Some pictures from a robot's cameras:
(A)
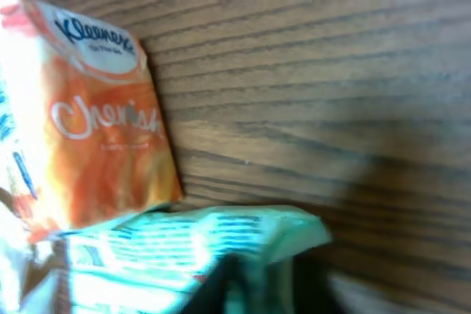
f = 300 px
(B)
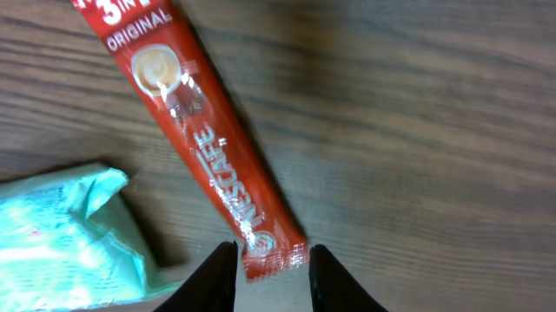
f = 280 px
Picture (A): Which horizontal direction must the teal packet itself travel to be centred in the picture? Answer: Right
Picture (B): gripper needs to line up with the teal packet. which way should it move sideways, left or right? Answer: Left
